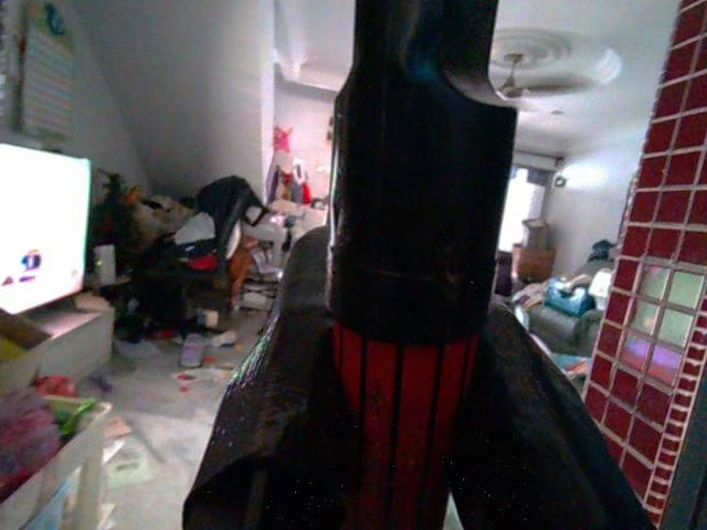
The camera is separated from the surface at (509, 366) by 68 mm.
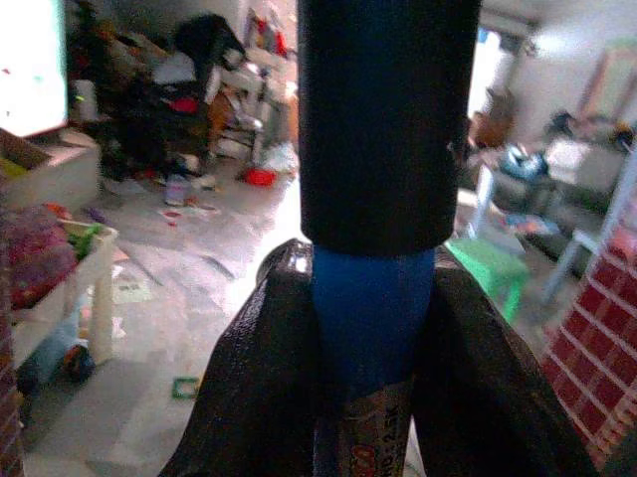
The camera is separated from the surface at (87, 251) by 913 mm.
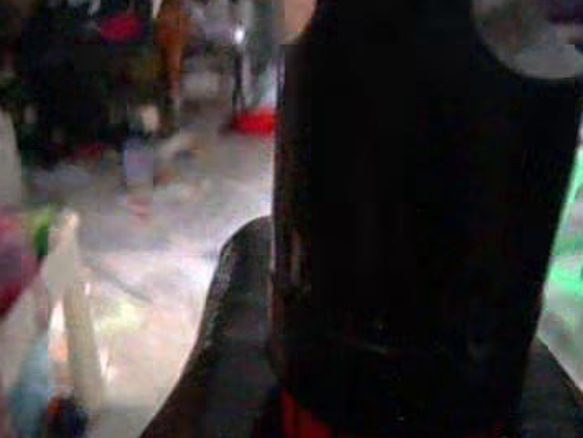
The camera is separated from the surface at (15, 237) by 926 mm.
